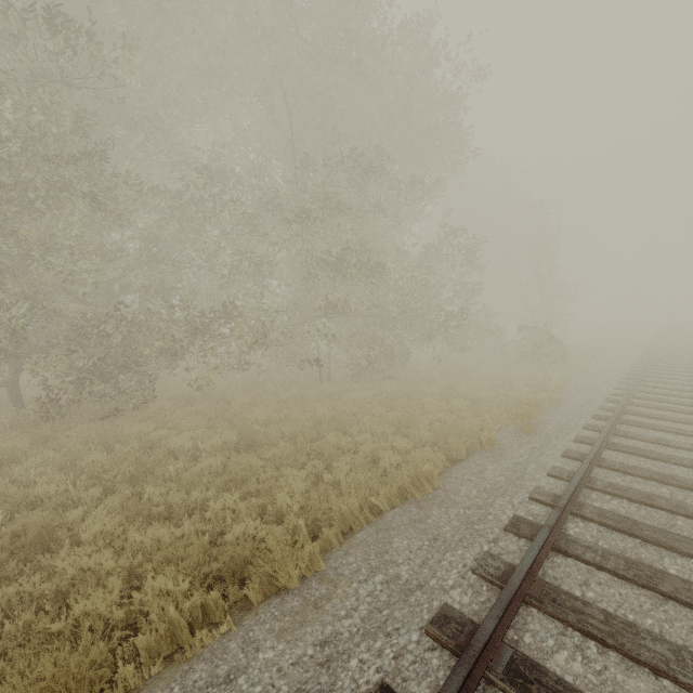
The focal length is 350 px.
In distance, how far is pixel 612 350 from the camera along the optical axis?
2186cm

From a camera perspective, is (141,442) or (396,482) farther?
(141,442)

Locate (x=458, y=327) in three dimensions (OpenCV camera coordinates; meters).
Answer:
(5.04, -0.85, 15.57)

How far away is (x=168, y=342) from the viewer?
439 inches

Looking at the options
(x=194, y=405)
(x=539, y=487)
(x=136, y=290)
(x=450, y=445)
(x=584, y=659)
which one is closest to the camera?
(x=584, y=659)

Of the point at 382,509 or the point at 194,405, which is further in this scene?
the point at 194,405

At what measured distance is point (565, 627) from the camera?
325 cm

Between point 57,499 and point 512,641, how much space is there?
762cm

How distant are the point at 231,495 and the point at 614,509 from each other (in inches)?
240

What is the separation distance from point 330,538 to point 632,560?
3.69m

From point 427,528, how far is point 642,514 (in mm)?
3066

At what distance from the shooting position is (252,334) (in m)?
11.8

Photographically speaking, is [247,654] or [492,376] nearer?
[247,654]

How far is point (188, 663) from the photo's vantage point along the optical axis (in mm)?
3211

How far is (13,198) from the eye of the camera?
8.04 meters

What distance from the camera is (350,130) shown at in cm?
1524

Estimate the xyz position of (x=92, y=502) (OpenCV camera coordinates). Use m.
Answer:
(-4.86, 3.00, 6.64)

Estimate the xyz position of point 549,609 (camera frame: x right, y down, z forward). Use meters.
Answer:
(1.98, 2.56, 3.38)

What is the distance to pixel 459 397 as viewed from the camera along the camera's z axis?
1177cm

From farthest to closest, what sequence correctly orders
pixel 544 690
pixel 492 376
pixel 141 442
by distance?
pixel 492 376 → pixel 141 442 → pixel 544 690

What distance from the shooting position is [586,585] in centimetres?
373

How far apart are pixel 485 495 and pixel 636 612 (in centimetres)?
239
